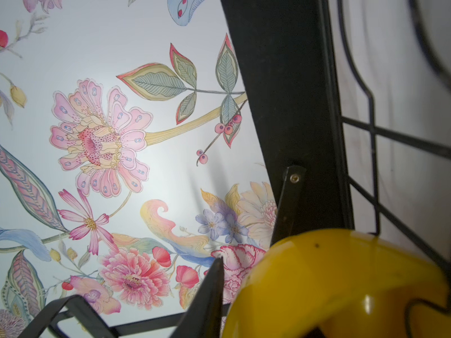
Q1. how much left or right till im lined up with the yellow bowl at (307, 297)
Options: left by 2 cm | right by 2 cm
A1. right by 2 cm

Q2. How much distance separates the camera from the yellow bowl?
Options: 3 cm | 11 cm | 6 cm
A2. 6 cm

